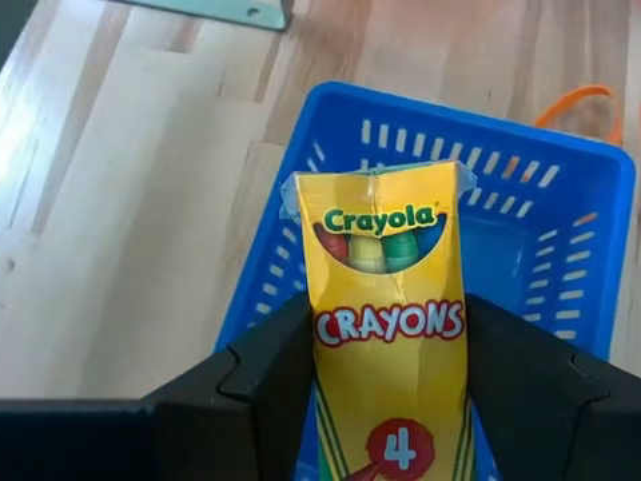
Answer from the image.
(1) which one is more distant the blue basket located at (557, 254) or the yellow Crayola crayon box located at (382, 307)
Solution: The blue basket is deeper.
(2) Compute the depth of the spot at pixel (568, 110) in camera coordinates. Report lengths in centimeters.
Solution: 20.2 centimeters from the camera.
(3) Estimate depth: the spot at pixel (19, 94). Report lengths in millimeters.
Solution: Maybe 244 millimeters.
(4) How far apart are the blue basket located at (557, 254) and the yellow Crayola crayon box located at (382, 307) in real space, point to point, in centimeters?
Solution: Just about 10.5 centimeters.
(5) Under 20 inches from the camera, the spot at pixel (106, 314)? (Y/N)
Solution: Y
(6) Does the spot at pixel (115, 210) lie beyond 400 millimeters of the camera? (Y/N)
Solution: N
